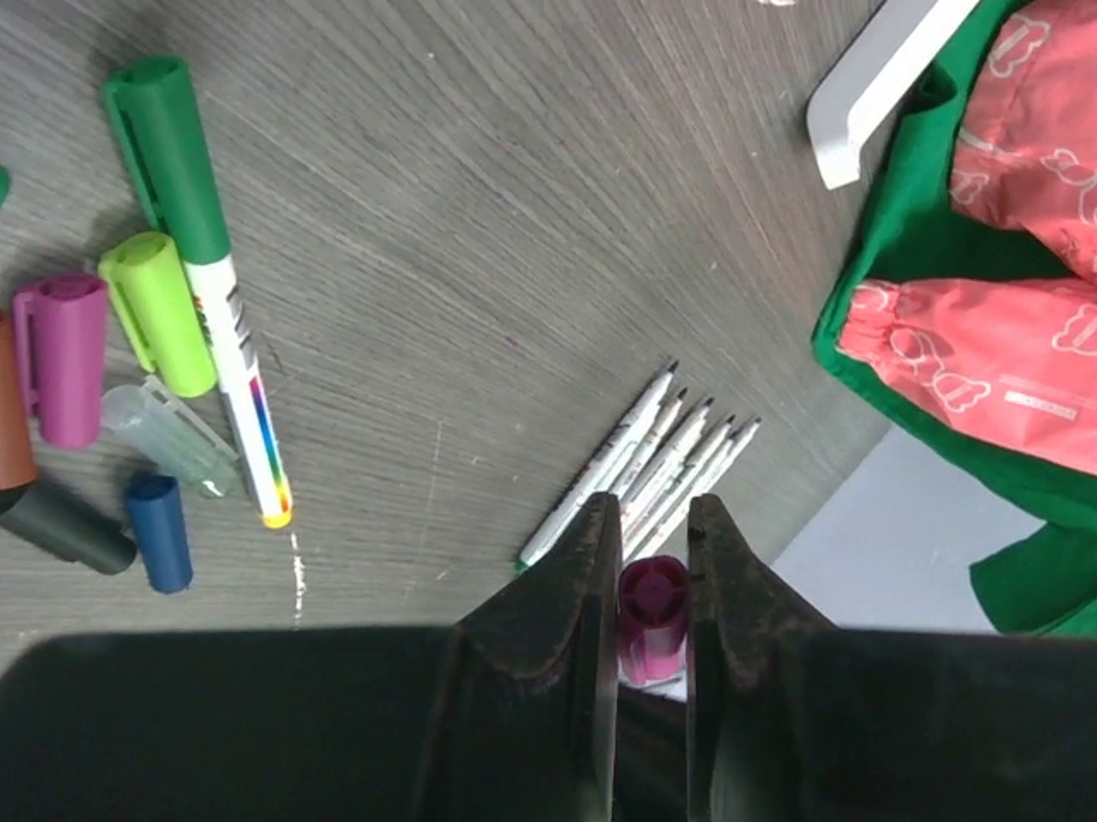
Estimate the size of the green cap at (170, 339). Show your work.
Physical size ≈ 4.0 cm
Edge pixels: (128, 238), (194, 396)
Size in the image = √((194 − 128)² + (396 − 238)²) = 171 px
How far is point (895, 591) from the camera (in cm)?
83.0
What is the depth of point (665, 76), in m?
0.238
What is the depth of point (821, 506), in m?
0.859
